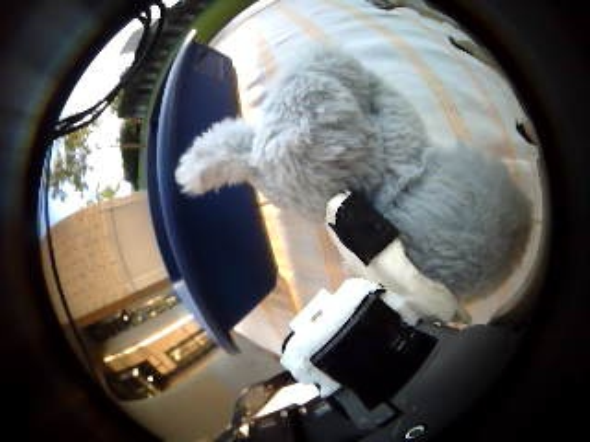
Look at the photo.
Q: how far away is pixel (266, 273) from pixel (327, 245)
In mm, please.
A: approx 73 mm
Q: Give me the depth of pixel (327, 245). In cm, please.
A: That's 12.1 cm.
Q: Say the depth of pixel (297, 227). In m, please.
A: It's 0.134 m away.
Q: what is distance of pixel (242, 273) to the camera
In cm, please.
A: 11.8 cm from the camera.
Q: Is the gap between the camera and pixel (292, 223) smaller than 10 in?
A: Yes
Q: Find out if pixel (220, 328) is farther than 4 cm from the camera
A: Yes
